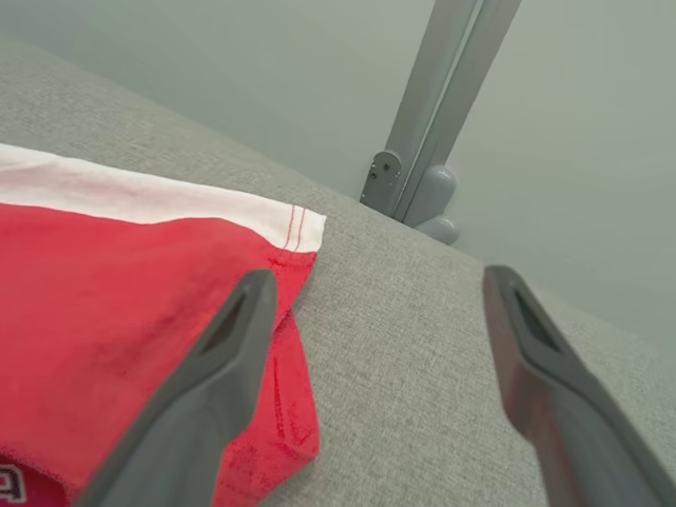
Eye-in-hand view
true distance pixel [454, 398] to pixel [512, 153]: 36.9cm
camera range to pixel [75, 2]: 60.6cm
farther from camera (pixel [552, 45] vs pixel [454, 398]): pixel [552, 45]
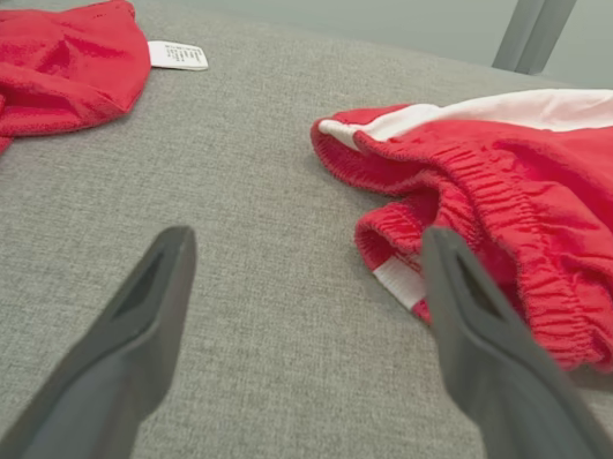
true distance pixel [343, 317] to pixel [539, 155]: 8.7cm
camera range to pixel [261, 43]: 33.9cm
farther from camera (pixel [70, 311] vs pixel [341, 243]): pixel [341, 243]
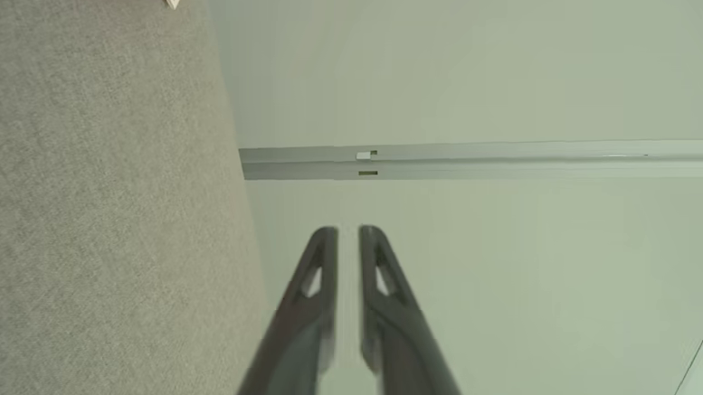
true distance pixel [522, 240] to pixel [465, 113]: 26.8cm
camera range to pixel [53, 348]: 16.9cm
farther from camera (pixel [161, 128] vs pixel [522, 240]): pixel [522, 240]
